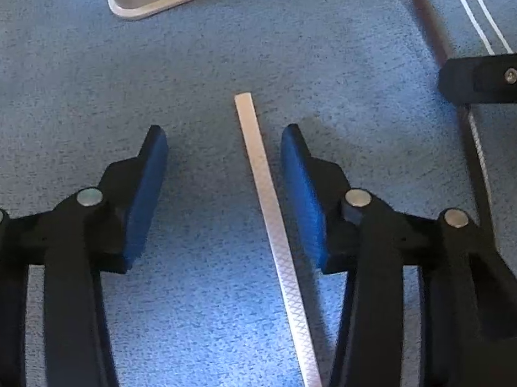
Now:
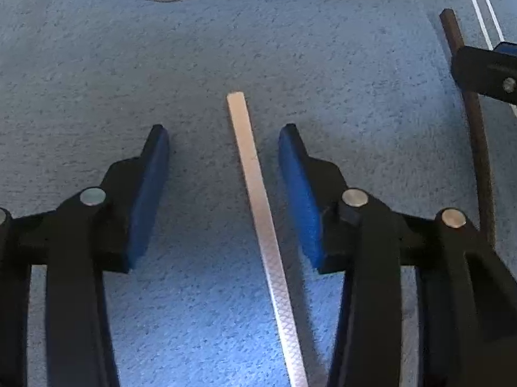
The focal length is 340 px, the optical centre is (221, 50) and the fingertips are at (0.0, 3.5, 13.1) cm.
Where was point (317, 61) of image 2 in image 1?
[283, 59]
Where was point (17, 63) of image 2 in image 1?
[5, 93]
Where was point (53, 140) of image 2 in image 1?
[41, 160]
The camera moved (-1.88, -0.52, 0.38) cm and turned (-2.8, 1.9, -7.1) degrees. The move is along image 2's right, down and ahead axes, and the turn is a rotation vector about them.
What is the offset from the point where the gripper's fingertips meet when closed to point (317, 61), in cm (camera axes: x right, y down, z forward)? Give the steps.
Match in image 1: (283, 59)
Lens distortion: small
Corrected for the turn = (283, 59) rotated by (2.8, -1.9, 7.1) degrees = (271, 49)
Parallax in x = 271 - 317 = -46 px
Pixels from centre = 271 - 221 = 50 px
Depth = (focal length * move right - pixels from centre * move ahead) / parallax = (340 * (-1.88) - 50 * 0.38) / (-46) = (-639.2 - 19) / (-46) = -658.2 / (-46) = 14.3 cm
Right of the camera ~ 4.2 cm
Down from the camera ~ 0.5 cm
From the fingertips = (right, down, depth) - fingertips = (4.2, 0.5, 14.3) - (0.0, 3.5, 13.1) = (4.2, -3.0, 1.2) cm
Is that point where the fingertips would close? no
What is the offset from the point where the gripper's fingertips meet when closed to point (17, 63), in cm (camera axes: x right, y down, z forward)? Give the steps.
Match in image 1: (5, 93)
Lens distortion: too large to triangulate
Estimated depth ~ 13.2 cm
Right of the camera ~ -9.1 cm
Down from the camera ~ 0.6 cm
From the fingertips = (right, down, depth) - fingertips = (-9.1, 0.6, 13.2) - (0.0, 3.5, 13.1) = (-9.1, -2.9, 0.1) cm
Is that point where the fingertips would close? no
